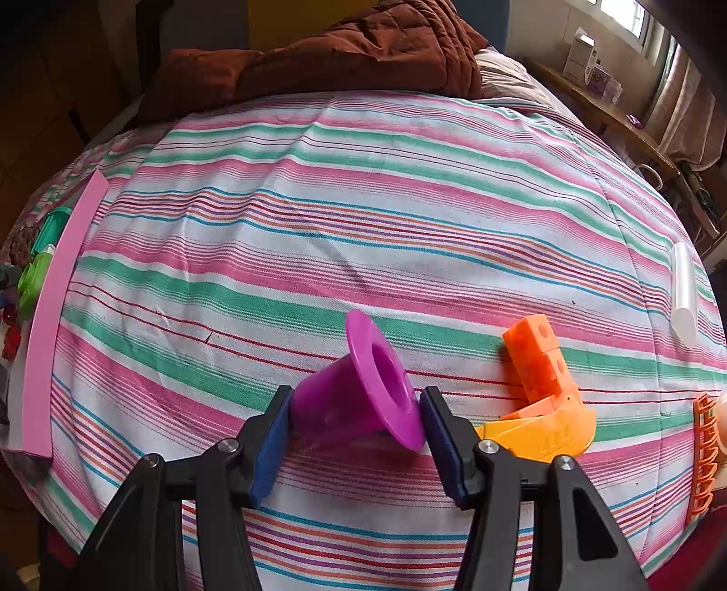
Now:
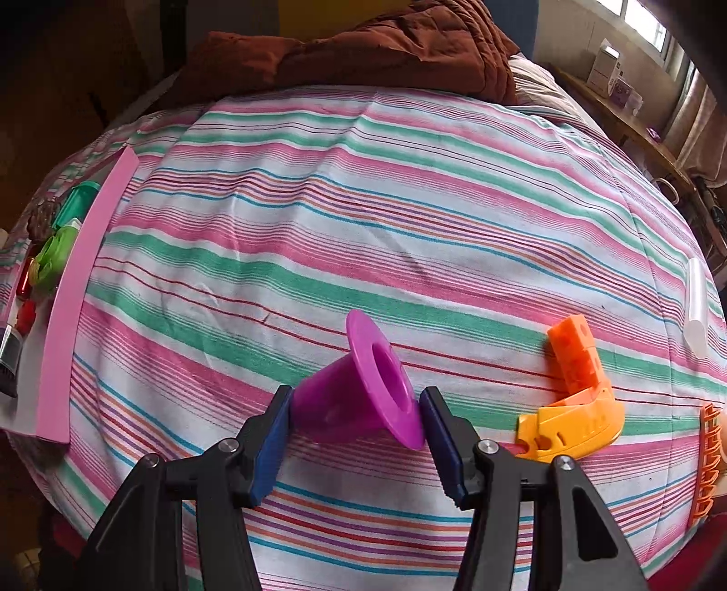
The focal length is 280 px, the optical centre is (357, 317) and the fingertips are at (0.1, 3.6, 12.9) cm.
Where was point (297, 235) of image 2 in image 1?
[239, 253]
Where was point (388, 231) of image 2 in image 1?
[329, 240]
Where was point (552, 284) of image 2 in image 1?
[511, 282]
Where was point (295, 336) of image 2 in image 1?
[235, 353]
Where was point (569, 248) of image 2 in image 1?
[532, 242]
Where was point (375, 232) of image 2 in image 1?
[316, 243]
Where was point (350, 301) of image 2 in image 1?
[286, 315]
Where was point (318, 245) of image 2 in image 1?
[259, 261]
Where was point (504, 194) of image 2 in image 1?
[460, 190]
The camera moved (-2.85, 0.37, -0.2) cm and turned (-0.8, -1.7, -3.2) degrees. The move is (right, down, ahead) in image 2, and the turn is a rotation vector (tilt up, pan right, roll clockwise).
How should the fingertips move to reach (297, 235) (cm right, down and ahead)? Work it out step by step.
Same point in image 1: (239, 253)
Lens distortion: too large to triangulate
Depth by eye ≈ 16.1 cm
Right of the camera ≈ -3.6 cm
Down from the camera ≈ -4.9 cm
From the fingertips = (right, down, depth) - fingertips = (-3.6, -4.9, 16.1) - (0.1, 3.6, 12.9) = (-3.7, -8.5, 3.2) cm
Between the fingers? no
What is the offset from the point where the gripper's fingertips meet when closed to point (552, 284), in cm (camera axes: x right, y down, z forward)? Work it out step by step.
Same point in image 1: (511, 282)
Lens distortion: too large to triangulate
Depth by eye ≈ 15.1 cm
Right of the camera ≈ 12.9 cm
Down from the camera ≈ -2.1 cm
From the fingertips = (right, down, depth) - fingertips = (12.9, -2.1, 15.1) - (0.1, 3.6, 12.9) = (12.8, -5.7, 2.2) cm
Between the fingers? no
